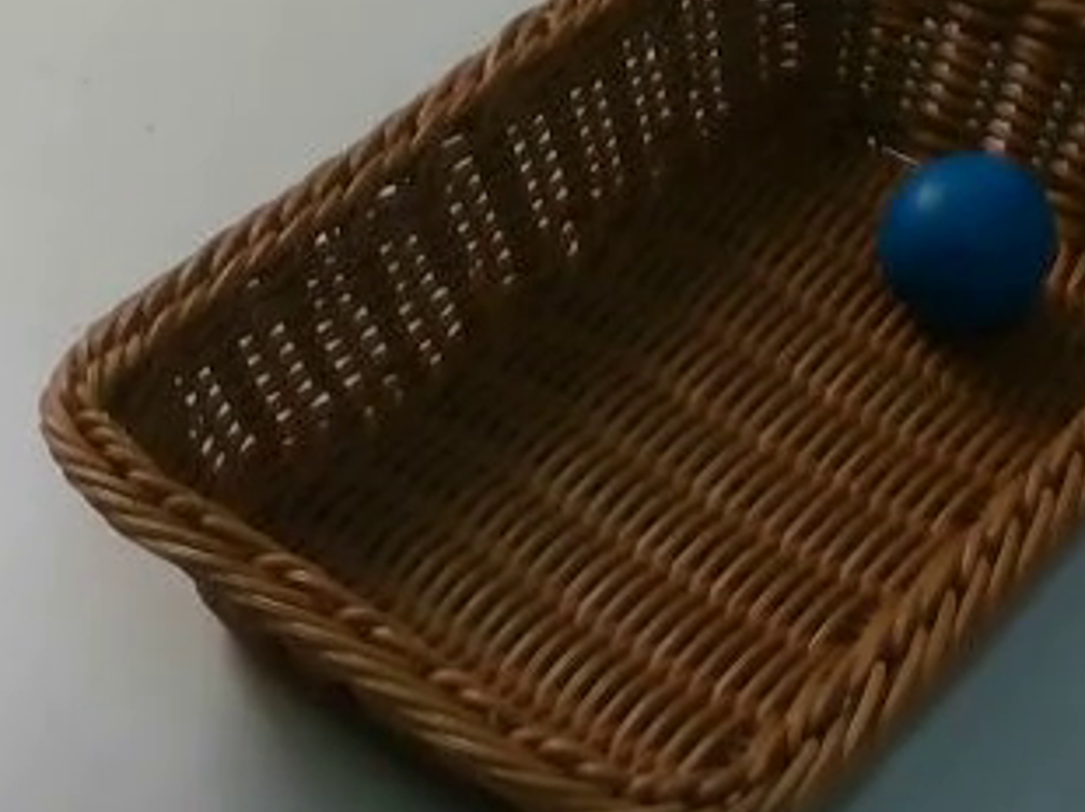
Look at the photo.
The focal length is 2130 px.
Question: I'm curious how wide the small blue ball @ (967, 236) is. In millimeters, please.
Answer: Maybe 44 mm.

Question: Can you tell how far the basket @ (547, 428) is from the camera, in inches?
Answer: Roughly 21.3 in.

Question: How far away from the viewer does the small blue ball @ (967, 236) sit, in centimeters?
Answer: Looks like 53.8 cm.

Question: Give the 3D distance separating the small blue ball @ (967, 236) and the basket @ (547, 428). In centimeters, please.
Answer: It comes to 11.6 cm.

